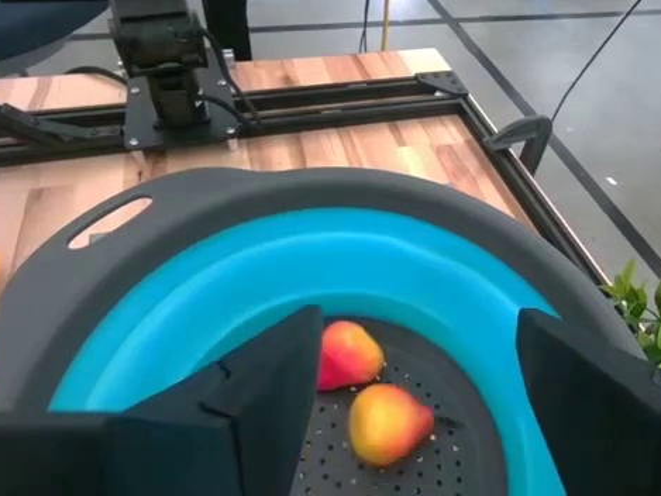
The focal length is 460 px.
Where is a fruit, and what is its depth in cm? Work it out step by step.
Position in the image: (391, 420)
Edge pixels: (361, 458), (408, 393)
Size in the image = √((408 − 361)² + (458 − 393)²) = 80 px
Actual size ≈ 3.1 cm
Depth = focal length × actual size ÷ size in the image = 460 × 3.1 ÷ 80 = 17.8 cm
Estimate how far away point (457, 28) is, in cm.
273.1
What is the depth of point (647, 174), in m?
1.995
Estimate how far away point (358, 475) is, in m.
0.189
